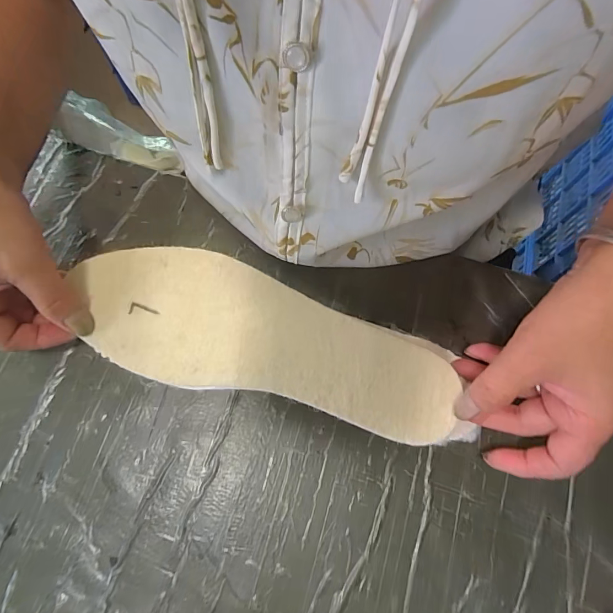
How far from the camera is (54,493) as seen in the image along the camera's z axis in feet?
0.810

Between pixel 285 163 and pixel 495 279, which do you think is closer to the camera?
pixel 285 163

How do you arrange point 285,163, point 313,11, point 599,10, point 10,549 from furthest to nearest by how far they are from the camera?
1. point 10,549
2. point 285,163
3. point 313,11
4. point 599,10

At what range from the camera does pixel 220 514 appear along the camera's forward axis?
9.79 inches

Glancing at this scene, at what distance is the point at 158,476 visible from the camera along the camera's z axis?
0.840ft

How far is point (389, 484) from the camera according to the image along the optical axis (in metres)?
0.255

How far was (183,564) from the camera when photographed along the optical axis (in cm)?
23.9

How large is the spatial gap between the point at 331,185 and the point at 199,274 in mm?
117

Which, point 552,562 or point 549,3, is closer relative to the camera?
point 549,3

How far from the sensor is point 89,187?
1.045 feet

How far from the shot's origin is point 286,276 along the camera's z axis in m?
0.301

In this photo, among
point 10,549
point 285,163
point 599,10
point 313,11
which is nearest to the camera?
point 599,10

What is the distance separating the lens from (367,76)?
0.167 metres

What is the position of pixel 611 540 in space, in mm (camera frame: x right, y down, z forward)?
(203, 156, 246)

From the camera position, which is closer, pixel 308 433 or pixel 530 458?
pixel 530 458

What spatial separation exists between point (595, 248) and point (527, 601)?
22.3cm

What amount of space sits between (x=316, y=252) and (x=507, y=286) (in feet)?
0.538

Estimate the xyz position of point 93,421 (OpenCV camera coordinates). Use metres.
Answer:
(-0.151, 0.082, 0.262)

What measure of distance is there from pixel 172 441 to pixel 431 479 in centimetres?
18.4

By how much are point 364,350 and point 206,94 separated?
0.599 ft

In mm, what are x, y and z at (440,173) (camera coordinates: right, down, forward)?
(71, -70, 195)

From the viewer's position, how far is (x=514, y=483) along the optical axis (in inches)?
10.00

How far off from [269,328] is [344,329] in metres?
0.053
